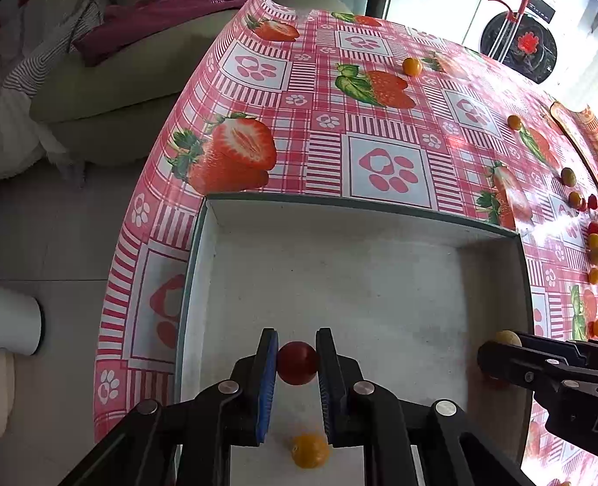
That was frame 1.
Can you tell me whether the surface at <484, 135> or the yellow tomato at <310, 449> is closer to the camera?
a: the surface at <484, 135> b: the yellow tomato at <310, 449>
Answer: b
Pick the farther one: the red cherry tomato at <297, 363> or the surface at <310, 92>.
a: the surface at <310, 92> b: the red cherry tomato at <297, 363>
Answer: a
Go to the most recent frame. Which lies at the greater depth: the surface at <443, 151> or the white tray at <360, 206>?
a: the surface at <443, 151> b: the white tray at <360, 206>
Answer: a
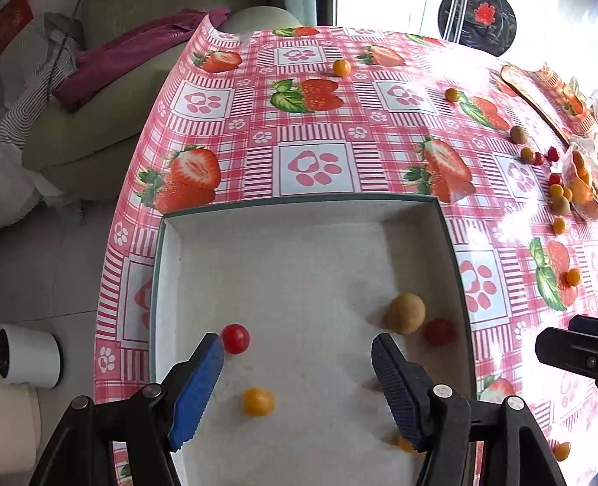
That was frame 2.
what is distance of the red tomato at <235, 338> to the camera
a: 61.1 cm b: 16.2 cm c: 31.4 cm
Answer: b
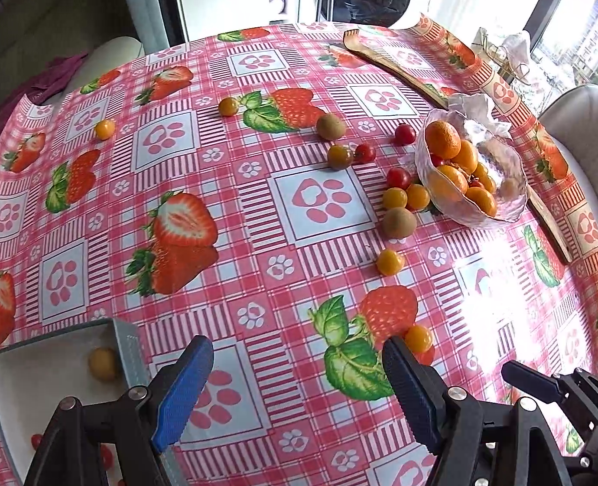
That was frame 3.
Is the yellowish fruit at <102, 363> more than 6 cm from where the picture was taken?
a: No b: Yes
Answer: b
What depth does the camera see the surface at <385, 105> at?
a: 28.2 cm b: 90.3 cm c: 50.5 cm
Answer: a
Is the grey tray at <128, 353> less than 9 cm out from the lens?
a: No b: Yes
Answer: a
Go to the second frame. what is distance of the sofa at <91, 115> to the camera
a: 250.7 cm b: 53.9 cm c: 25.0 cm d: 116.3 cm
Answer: b
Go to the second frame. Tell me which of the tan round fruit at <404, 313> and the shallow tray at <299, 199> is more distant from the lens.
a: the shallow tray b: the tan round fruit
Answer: a
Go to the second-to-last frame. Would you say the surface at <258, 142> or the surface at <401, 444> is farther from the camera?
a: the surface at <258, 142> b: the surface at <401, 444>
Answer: a
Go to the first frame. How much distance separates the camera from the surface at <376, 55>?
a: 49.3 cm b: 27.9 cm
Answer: b
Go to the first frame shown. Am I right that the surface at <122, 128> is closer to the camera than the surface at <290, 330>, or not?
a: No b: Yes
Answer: a
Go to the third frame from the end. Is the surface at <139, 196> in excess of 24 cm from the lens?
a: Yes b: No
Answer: b
